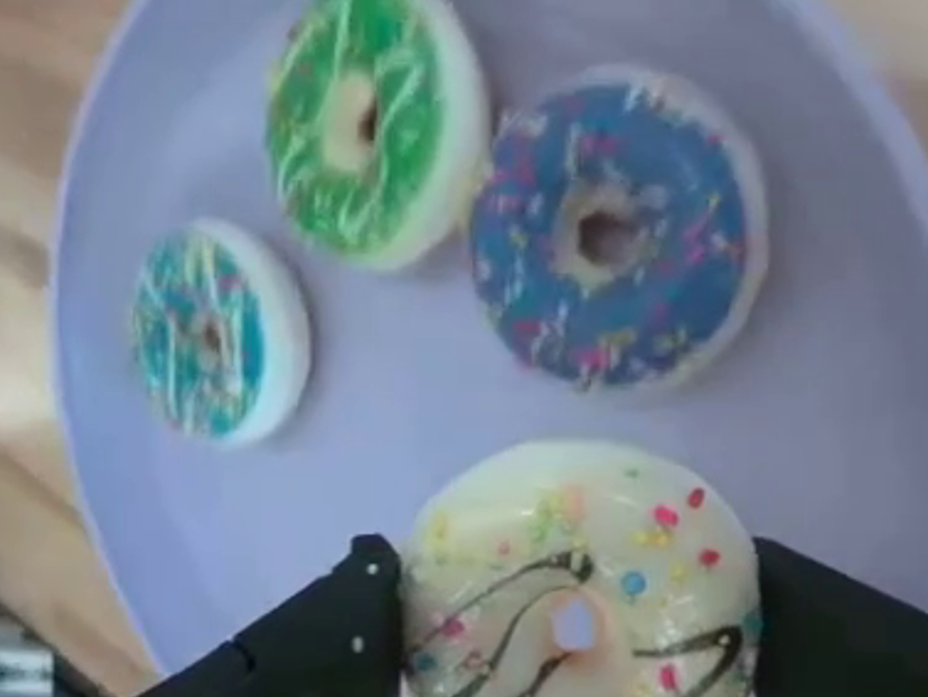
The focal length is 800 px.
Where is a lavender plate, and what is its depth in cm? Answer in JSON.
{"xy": [833, 424], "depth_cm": 11.8}
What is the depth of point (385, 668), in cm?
9.1
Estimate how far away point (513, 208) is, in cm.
12.7
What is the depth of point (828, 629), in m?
0.081
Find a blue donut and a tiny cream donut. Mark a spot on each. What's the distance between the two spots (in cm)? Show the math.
Blue donut: pixel (616, 158), depth: about 11.8 cm
Tiny cream donut: pixel (582, 587), depth: about 9.2 cm
Offset across the image: about 5.9 cm
Depth offset = 11.8 - 9.2 = 2.6 cm
Total distance = sqrt(offset across the image^2 + depth offset^2) = sqrt(5.9^2 + 2.6^2) = 6.4 cm
